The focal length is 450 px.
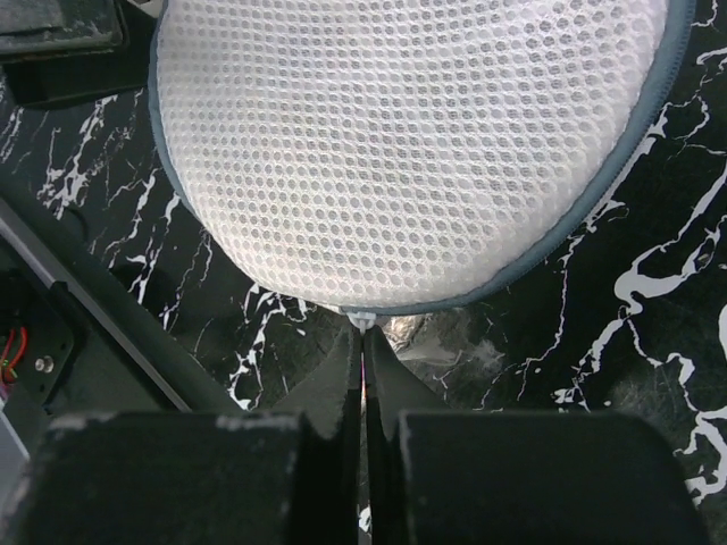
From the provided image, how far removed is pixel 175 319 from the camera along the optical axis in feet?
1.03

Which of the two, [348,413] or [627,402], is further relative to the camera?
[627,402]

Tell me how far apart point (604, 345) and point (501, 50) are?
0.14 m

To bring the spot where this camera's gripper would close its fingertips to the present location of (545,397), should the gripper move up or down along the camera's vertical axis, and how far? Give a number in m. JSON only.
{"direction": "down", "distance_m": 0.037}

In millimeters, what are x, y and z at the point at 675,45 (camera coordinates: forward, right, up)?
(102, 71, 54)

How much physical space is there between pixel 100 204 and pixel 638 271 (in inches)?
15.34

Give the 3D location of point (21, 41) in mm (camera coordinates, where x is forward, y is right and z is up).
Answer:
(121, -95, 65)

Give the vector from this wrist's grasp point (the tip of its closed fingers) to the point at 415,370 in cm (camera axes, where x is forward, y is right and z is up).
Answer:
(8.6, 2.7, -3.0)

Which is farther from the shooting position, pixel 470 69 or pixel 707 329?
pixel 707 329

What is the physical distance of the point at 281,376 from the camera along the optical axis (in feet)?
0.89

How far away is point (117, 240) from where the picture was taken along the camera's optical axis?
1.158 feet

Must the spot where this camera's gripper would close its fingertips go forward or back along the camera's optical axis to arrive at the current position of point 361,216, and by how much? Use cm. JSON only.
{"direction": "back", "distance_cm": 2.4}

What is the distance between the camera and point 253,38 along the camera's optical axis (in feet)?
0.46

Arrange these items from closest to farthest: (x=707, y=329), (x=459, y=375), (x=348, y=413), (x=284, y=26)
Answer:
(x=348, y=413), (x=284, y=26), (x=707, y=329), (x=459, y=375)

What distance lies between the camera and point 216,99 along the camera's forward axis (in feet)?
0.47

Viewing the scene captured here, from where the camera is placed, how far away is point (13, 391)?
38.3 cm

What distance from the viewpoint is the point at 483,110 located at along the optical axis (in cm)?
11.5

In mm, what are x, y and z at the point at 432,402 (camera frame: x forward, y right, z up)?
(85, 12, -24)

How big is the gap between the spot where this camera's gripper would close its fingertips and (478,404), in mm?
100

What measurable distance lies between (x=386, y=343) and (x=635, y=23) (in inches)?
3.91

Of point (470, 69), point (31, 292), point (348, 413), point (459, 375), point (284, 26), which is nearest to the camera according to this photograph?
point (348, 413)

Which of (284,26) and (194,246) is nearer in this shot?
(284,26)

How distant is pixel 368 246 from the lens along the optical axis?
0.12m

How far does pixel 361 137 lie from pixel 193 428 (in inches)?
4.24

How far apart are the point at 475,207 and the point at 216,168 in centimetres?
8.3

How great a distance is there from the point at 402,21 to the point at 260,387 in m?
0.22

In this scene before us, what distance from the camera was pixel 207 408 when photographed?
0.978ft
